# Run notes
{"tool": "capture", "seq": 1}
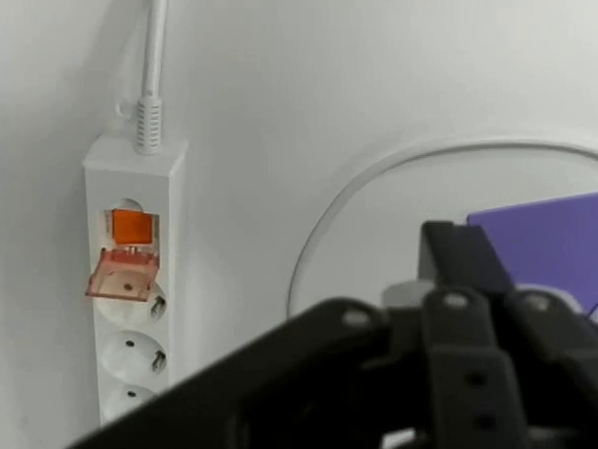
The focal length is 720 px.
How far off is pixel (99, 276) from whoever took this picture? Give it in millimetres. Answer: Approx. 387 millimeters
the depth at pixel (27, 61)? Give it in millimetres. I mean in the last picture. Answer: Approx. 383 millimeters
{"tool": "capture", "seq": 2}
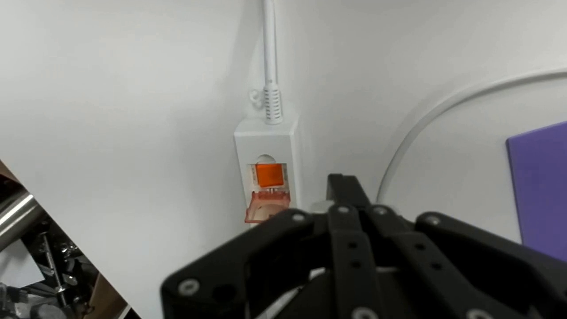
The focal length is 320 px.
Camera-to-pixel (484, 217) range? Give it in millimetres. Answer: Approx. 286 millimeters
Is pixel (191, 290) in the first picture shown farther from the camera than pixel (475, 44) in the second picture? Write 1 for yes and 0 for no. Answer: 1
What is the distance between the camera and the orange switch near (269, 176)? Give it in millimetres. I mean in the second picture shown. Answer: Approx. 255 millimeters
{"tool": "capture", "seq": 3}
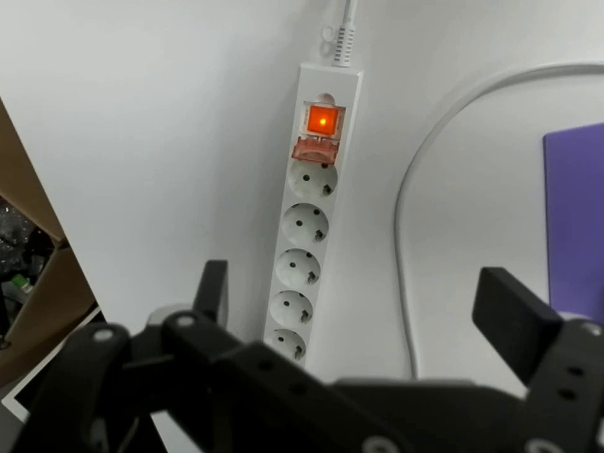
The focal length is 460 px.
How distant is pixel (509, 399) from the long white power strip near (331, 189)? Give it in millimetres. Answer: Approx. 286 millimeters
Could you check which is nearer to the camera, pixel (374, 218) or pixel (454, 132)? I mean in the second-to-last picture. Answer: Pixel (374, 218)
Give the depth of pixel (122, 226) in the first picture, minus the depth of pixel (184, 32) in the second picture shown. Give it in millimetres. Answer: 126 millimeters
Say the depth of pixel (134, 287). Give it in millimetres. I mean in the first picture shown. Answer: Approx. 390 millimeters
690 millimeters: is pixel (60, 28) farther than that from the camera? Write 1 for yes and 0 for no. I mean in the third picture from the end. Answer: 0
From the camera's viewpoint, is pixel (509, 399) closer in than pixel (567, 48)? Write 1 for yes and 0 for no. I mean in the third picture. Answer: 1
